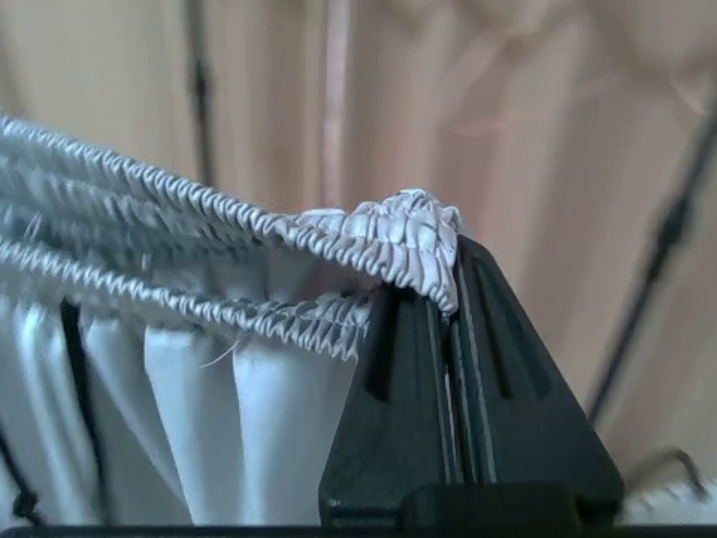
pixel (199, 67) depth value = 90 cm
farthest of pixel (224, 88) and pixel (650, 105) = pixel (224, 88)
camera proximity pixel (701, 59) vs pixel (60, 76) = pixel (701, 59)
